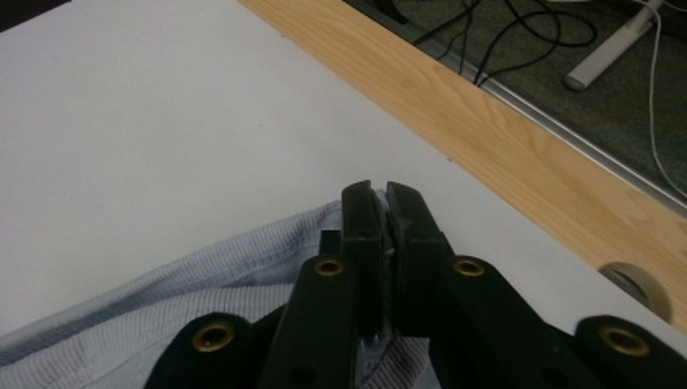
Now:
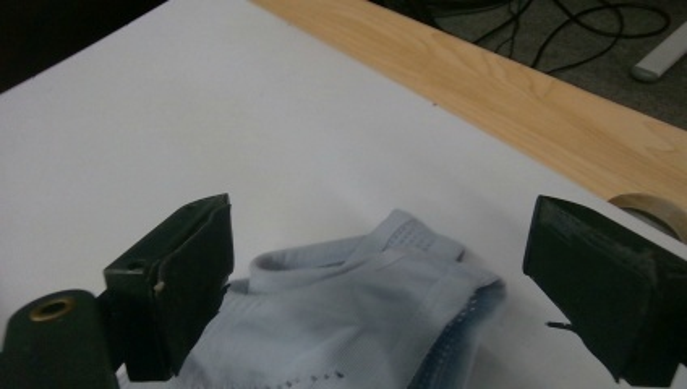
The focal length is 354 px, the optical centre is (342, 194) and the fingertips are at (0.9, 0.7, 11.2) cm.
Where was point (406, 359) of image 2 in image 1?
out of view
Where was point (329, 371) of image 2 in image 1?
out of view
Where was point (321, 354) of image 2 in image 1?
out of view
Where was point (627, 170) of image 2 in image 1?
[613, 238]
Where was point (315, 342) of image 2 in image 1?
out of view
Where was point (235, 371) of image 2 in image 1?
out of view
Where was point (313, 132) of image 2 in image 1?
[323, 178]
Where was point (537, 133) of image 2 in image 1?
[536, 193]
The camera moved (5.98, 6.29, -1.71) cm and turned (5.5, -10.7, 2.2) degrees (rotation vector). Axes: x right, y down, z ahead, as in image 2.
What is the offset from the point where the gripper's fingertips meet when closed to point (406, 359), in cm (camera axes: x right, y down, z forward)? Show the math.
Match in image 1: out of view, so can't triangulate
Depth ≈ 14.4 cm
Right of the camera = (x − centre x) × depth ÷ focal length = (406 − 342) × 14.4 ÷ 354 = 2.6 cm
Down from the camera = (y − centre y) × depth ÷ focal length = (359 − 194) × 14.4 ÷ 354 = 6.7 cm
Offset = (right, down, depth) − fingertips = (2.6, 6.7, 14.4) − (0.9, 0.7, 11.2) = (1.7, 6.0, 3.2) cm
Between the fingers? no
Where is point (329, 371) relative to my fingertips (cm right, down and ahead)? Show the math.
Match in image 1: out of view, so can't triangulate
Depth ≈ 14.2 cm
Right of the camera = (x − centre x) × depth ÷ focal length = (329 − 342) × 14.2 ÷ 354 = -0.5 cm
Down from the camera = (y − centre y) × depth ÷ focal length = (371 − 194) × 14.2 ÷ 354 = 7.1 cm
Offset = (right, down, depth) − fingertips = (-0.5, 7.1, 14.2) − (0.9, 0.7, 11.2) = (-1.4, 6.4, 3.0) cm
Between the fingers? no
